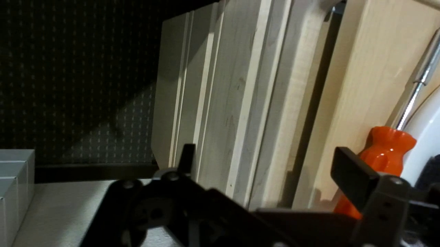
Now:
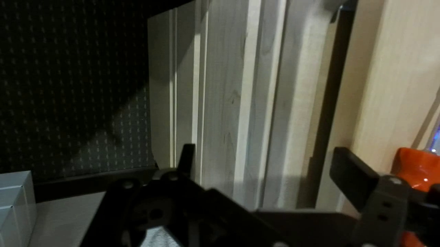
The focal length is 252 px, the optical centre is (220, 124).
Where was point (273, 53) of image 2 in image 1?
[276, 43]
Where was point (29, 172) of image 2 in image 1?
[33, 150]
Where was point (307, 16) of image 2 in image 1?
[306, 12]
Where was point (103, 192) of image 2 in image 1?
[100, 181]
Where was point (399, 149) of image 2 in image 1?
[372, 128]
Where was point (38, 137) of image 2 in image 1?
[44, 121]
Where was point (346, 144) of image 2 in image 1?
[329, 116]
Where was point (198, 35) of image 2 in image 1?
[211, 34]
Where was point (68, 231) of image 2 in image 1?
[62, 211]
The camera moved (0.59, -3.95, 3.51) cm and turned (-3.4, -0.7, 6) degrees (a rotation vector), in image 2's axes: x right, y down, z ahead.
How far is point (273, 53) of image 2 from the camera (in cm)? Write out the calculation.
In image 1: (276, 43)
Lens distortion: small
Corrected for the turn = (276, 43) rotated by (3.4, 0.7, -6) degrees = (271, 20)
Disparity in y = 20 - 53 = -33 px
Pixels from centre = 20 - 124 = -104 px
Depth = (focal length · move down - pixels from centre · move ahead) / disparity = (252 · (-3.95) - (-104) · 3.51) / (-33) = (-995.4 - (-365.04)) / (-33) = -630.36 / (-33) = 19.1 cm
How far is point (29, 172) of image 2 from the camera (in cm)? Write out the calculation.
In image 1: (33, 150)
Lens distortion: small
Corrected for the turn = (33, 150) rotated by (3.4, 0.7, -6) degrees = (42, 154)
Disparity in y = 154 - 172 = -18 px
Pixels from centre = 154 - 124 = 30 px
Depth = (focal length · move down - pixels from centre · move ahead) / disparity = (252 · (-3.95) - 30 · 3.51) / (-18) = (-995.4 - 105.3) / (-18) = -1100.7 / (-18) = 61.2 cm
